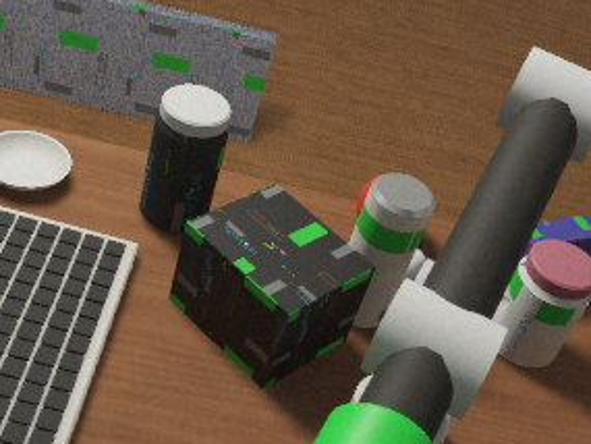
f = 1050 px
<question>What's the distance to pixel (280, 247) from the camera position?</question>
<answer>approximately 81.5 cm</answer>
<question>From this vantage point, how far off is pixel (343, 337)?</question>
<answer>approximately 87.0 cm</answer>
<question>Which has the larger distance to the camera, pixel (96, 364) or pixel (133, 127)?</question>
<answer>pixel (133, 127)</answer>
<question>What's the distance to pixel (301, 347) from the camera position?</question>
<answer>approximately 81.8 cm</answer>
